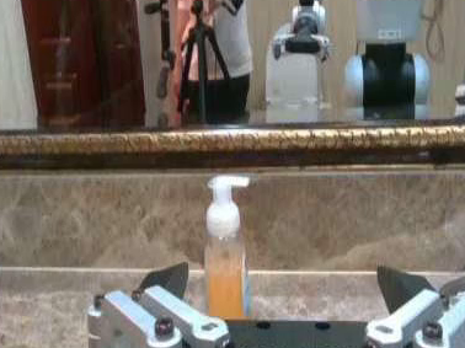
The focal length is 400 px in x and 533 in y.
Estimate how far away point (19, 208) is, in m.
0.628
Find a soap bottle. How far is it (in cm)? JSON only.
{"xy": [224, 255], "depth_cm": 48.3}
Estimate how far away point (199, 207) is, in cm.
59.9
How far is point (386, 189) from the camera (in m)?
0.568
